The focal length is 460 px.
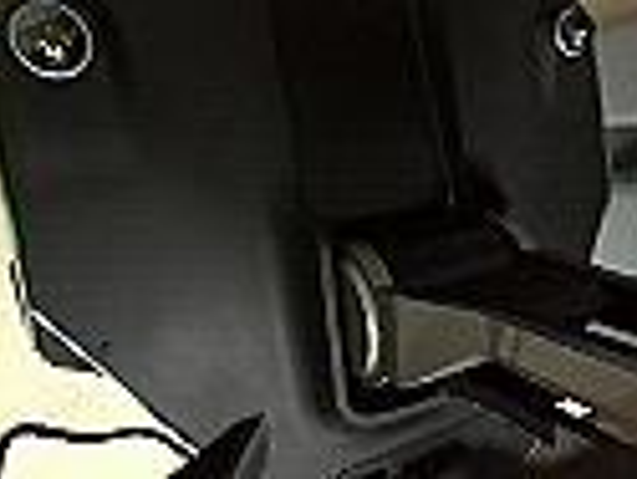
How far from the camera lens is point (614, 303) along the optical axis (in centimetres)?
30.0

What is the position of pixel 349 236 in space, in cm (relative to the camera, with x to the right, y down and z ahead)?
(2.7, -0.2, 40.6)

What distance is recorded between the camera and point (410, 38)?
50.8 centimetres

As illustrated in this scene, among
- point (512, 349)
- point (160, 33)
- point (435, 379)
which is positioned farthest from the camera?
point (160, 33)

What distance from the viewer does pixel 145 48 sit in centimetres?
37.6

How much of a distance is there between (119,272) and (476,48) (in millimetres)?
423

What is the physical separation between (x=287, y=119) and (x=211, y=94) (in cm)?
6.8

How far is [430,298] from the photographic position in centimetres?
30.9

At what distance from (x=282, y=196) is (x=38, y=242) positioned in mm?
191

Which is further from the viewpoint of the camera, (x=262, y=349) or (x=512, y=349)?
(x=262, y=349)

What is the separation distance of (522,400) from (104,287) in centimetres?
31.4

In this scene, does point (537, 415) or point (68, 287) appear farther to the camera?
point (68, 287)

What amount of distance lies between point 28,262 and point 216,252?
13.7 cm

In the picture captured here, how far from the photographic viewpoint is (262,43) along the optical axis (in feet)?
1.33

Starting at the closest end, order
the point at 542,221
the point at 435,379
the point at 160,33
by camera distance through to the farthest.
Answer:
the point at 435,379 < the point at 160,33 < the point at 542,221

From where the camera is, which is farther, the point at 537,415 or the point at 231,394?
the point at 231,394

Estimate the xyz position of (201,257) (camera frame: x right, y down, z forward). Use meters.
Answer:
(-0.097, 0.015, 0.390)

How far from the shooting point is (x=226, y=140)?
39.7 cm

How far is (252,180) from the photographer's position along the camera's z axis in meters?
0.40

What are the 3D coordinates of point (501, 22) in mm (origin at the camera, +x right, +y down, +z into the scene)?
(205, -242, 507)

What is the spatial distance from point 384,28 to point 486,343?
1.212ft

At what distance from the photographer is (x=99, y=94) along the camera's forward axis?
0.36m

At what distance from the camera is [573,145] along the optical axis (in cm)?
55.0
